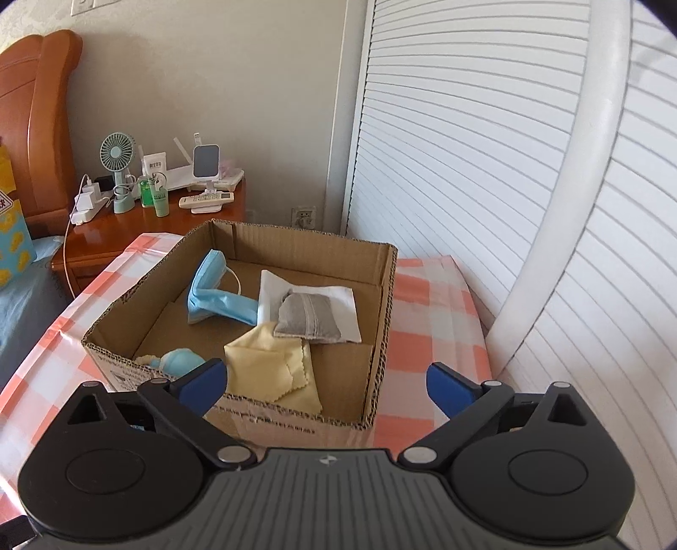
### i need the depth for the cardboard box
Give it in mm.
309 millimetres

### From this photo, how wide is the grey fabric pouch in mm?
57 millimetres

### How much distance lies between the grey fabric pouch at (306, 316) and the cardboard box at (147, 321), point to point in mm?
180 millimetres

